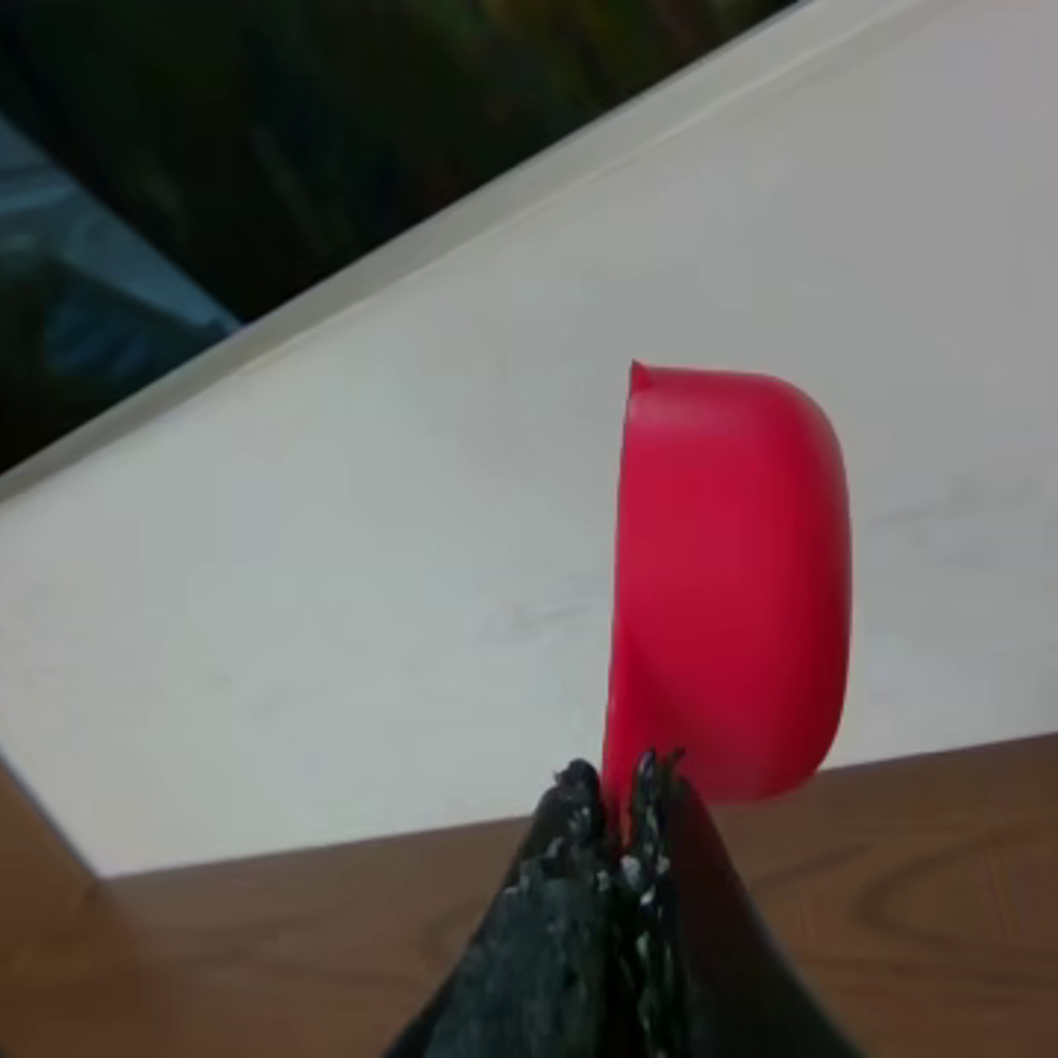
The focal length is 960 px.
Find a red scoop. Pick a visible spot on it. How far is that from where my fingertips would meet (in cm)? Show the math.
Where the fingertips would meet: at (597, 874), depth ≈ 9.5 cm
Red scoop: at (730, 662), depth ≈ 10.4 cm
Forward = object depth - fingertip depth = 10.4 - 9.5 = 0.9 cm
Right of the fingertips ≈ 1.4 cm
Down from the fingertips ≈ -2.0 cm
Distance = sqrt(forward^2 + right^2 + down^2) = sqrt(0.9^2 + 1.4^2 + (-2.0)^2) = 2.6 cm
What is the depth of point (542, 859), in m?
0.08
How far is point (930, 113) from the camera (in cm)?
39.7
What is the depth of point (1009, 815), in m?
0.46
